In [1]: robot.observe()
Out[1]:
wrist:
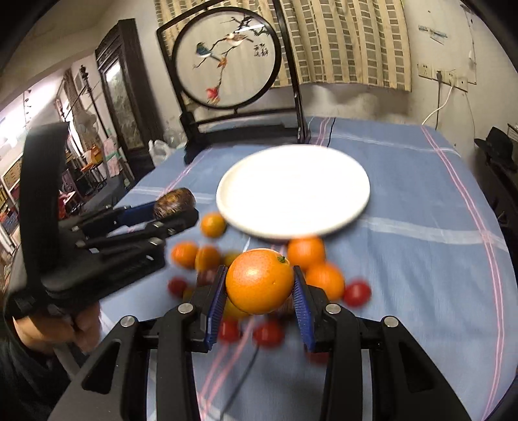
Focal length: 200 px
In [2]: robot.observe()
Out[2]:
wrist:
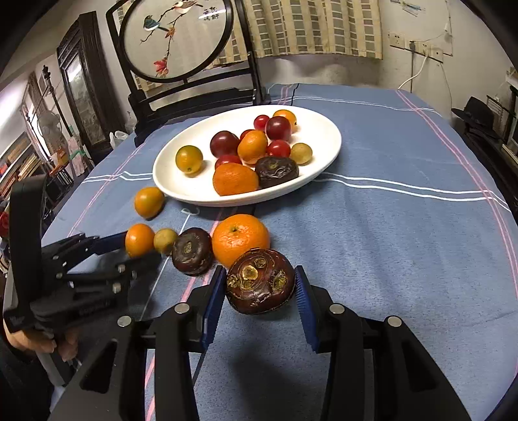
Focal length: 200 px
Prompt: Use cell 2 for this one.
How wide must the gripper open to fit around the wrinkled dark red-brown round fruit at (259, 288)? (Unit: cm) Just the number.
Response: 3.9

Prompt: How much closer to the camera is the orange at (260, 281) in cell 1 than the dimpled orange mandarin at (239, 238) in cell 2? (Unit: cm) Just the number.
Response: 4.1

